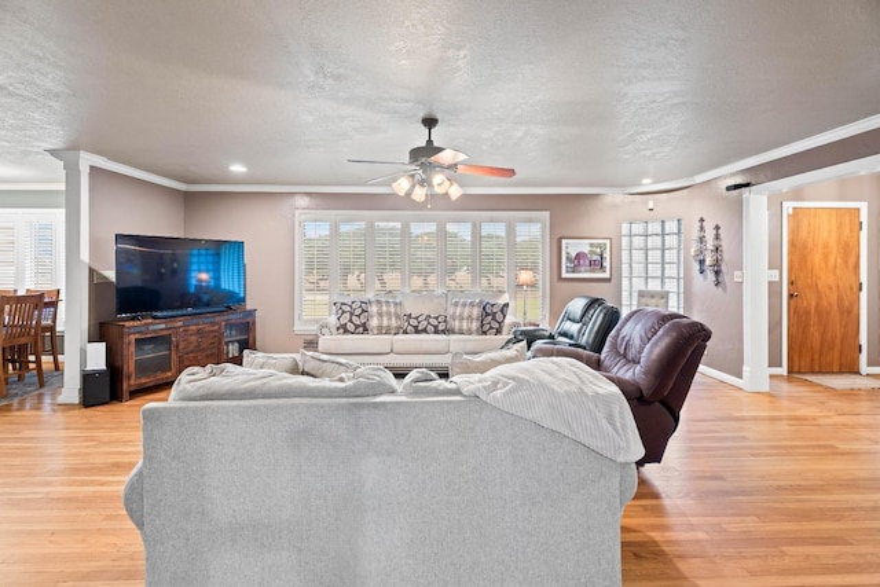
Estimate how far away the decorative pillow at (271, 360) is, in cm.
219.1
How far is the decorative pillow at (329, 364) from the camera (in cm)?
214.6
